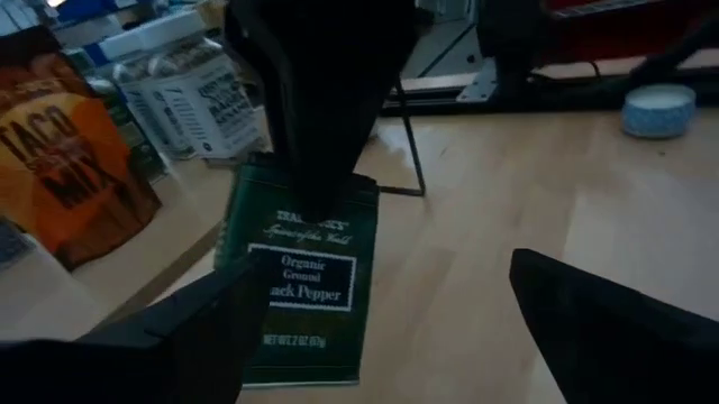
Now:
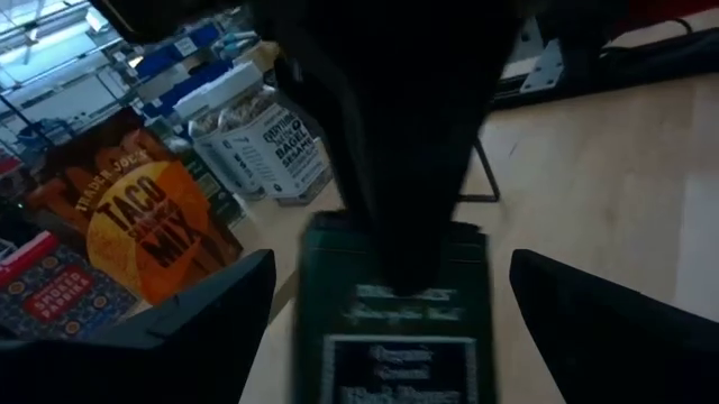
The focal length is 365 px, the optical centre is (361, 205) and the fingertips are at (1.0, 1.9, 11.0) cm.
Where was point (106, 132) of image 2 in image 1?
[12, 49]
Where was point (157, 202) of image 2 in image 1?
[67, 137]
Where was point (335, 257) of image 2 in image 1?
[262, 188]
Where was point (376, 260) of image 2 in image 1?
[293, 193]
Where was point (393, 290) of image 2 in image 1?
[302, 217]
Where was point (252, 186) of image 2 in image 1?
[180, 145]
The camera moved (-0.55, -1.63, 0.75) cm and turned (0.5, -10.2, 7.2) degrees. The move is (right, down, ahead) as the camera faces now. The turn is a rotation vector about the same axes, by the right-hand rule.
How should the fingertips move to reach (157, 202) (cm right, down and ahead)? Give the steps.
Same point in image 1: (67, 137)
Lens distortion: small
With the camera's turn undone = (67, 137) rotated by (-0.5, 10.2, -7.2) degrees = (157, 177)
Disparity in y = 177 - 202 = -25 px
Pixels from centre = 177 - 205 = -28 px
Depth = (focal length * move down - pixels from centre * move ahead) / disparity = (365 * (-1.63) - (-28) * 0.75) / (-25) = (-594.95 - (-21)) / (-25) = -573.95 / (-25) = 23.0 cm
Right of the camera = (x - centre x) * depth / focal length = (157 - 361) * 23.0 / 365 = -12.9 cm
Down from the camera = (y - centre y) * depth / focal length = (202 - 205) * 23.0 / 365 = -0.2 cm
From the fingertips = (right, down, depth) - fingertips = (-12.9, -0.2, 23.0) - (1.0, 1.9, 11.0) = (-13.9, -2.1, 12.0) cm
Would closing now pinch that exact spot? no
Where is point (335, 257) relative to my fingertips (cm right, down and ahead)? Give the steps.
Same point in image 1: (262, 188)
Lens distortion: small
With the camera's turn undone = (262, 188) rotated by (-0.5, 10.2, -7.2) degrees = (328, 200)
Disparity in y = 200 - 257 = -57 px
Pixels from centre = 200 - 205 = -5 px
Depth = (focal length * move down - pixels from centre * move ahead) / disparity = (365 * (-1.63) - (-5) * 0.75) / (-57) = (-594.95 - (-3.75)) / (-57) = -591.2 / (-57) = 10.4 cm
Right of the camera = (x - centre x) * depth / focal length = (335 - 361) * 10.4 / 365 = -0.7 cm
Down from the camera = (y - centre y) * depth / focal length = (257 - 205) * 10.4 / 365 = 1.5 cm
From the fingertips = (right, down, depth) - fingertips = (-0.7, 1.5, 10.4) - (1.0, 1.9, 11.0) = (-1.7, -0.4, -0.6) cm
Would closing now pinch that exact spot? yes
